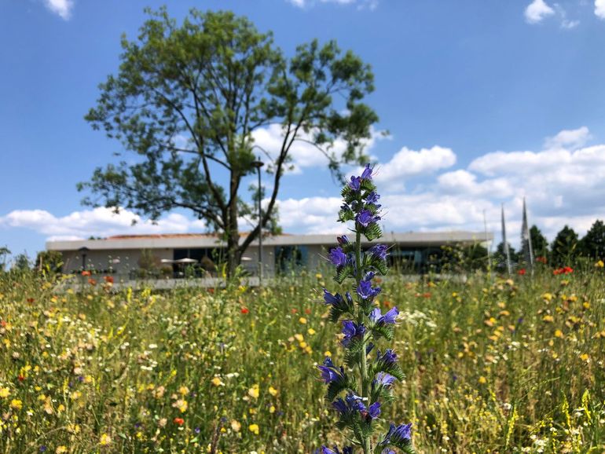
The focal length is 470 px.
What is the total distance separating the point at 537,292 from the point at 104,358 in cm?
533

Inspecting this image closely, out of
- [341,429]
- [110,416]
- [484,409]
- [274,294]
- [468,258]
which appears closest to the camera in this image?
[341,429]

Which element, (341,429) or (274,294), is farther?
(274,294)

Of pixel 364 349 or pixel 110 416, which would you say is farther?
pixel 110 416

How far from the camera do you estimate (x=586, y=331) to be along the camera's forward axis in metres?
4.16

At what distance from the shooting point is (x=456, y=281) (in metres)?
7.13

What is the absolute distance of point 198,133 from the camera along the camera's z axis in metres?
22.5

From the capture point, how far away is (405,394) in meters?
3.60

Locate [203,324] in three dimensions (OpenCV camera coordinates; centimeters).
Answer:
(-84, 82, 399)

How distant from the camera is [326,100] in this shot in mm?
23656

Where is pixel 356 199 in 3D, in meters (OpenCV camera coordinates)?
(0.21, -0.11, 1.86)

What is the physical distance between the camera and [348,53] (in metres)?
23.0

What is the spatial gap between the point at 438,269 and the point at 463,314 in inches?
148

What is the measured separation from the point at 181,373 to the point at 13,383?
1.05 meters

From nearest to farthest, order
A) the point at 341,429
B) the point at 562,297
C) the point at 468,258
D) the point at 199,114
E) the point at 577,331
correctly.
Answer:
the point at 341,429 → the point at 577,331 → the point at 562,297 → the point at 468,258 → the point at 199,114

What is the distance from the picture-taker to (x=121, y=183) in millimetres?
23469

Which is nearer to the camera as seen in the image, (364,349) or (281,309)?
(364,349)

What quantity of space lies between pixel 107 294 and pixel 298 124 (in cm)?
1946

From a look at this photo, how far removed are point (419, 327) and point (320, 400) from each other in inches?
69.9

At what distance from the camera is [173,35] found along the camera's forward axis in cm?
2327

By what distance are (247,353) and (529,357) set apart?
7.95ft

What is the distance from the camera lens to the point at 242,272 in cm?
573

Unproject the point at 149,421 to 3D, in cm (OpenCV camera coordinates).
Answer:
(-94, 119, 291)
